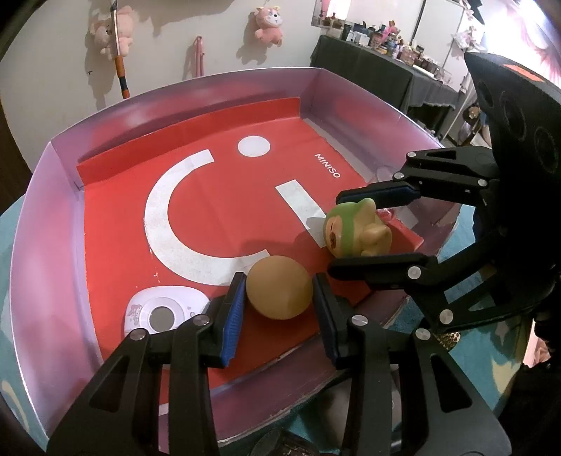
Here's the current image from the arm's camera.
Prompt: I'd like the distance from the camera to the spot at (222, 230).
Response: About 15.1 centimetres.

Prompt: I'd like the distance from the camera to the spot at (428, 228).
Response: About 17.7 centimetres.

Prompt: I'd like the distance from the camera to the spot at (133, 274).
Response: About 12.1 centimetres.

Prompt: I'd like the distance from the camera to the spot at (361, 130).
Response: About 21.8 centimetres.

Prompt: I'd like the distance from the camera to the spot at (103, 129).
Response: About 13.3 centimetres.

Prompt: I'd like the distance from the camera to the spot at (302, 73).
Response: About 21.1 centimetres.

